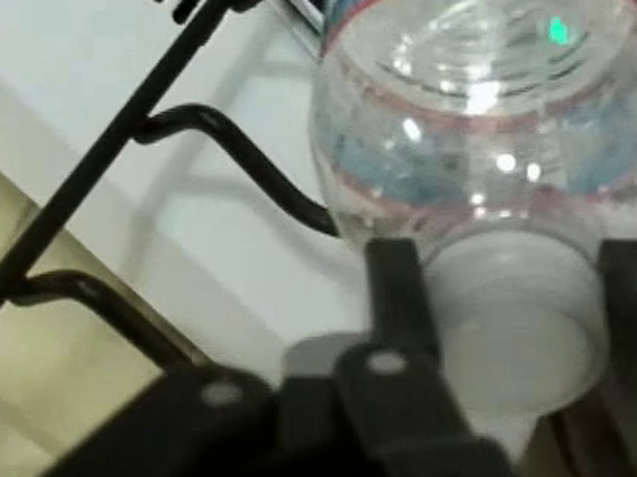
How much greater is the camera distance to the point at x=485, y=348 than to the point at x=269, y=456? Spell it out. Two inches.
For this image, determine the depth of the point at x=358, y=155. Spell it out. Seven inches.
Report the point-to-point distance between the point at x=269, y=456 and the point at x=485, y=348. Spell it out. Two inches.
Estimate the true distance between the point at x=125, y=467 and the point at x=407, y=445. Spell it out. One inch.
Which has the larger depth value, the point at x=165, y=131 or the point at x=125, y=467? The point at x=165, y=131.
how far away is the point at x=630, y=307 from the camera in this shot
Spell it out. Six inches.
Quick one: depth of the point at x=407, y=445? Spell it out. Four inches.
